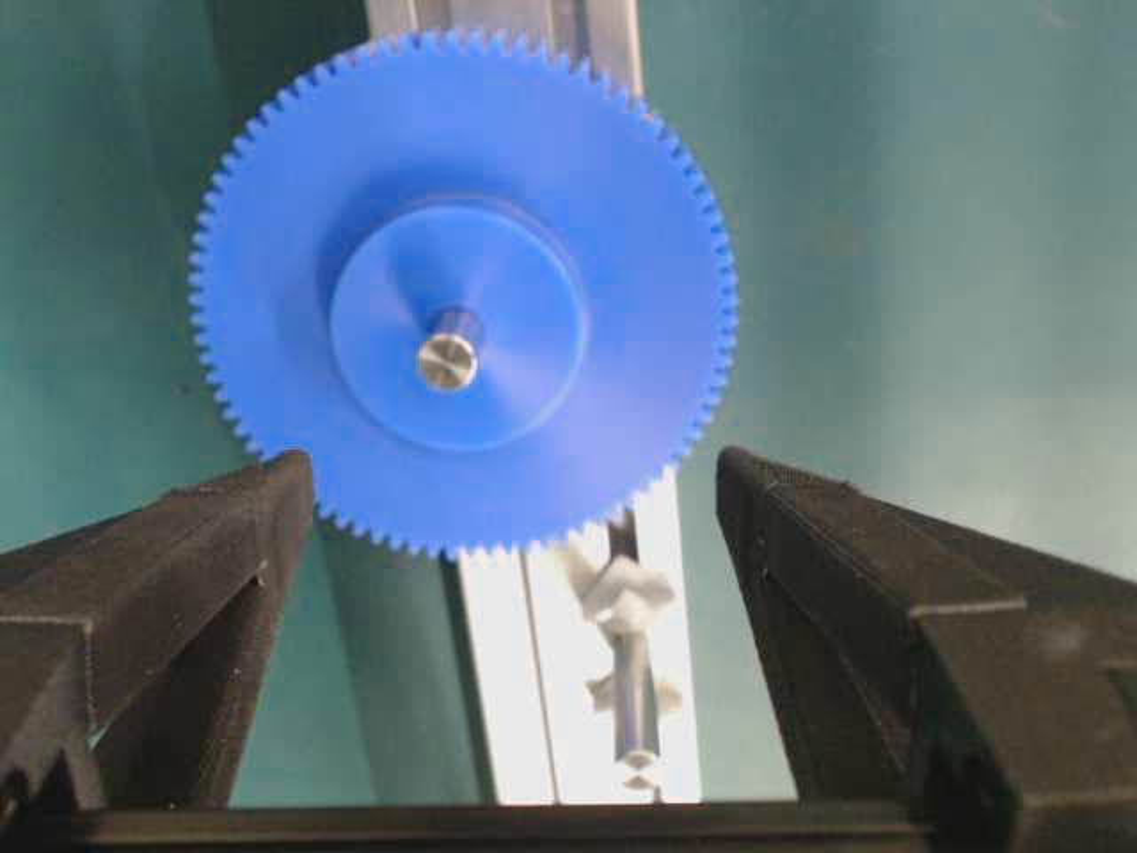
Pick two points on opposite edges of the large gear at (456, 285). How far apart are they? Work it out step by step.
Real size ≈ 11.9 cm
Edges: (267, 107), (657, 475)
Size in the image = √((657 - 267)² + (475 - 107)²) = 536 px
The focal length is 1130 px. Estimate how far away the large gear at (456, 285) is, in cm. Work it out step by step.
Distance from the camera = focal length × real size / size in the image = 1130 × 11.9 / 536 = 25.1 cm
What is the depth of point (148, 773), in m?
0.13
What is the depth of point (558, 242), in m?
0.24
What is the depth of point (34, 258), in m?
0.30
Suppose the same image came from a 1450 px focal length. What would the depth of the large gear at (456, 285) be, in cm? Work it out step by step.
Distance from the camera = focal length × real size / size in the image = 1450 × 11.9 / 536 = 32.2 cm
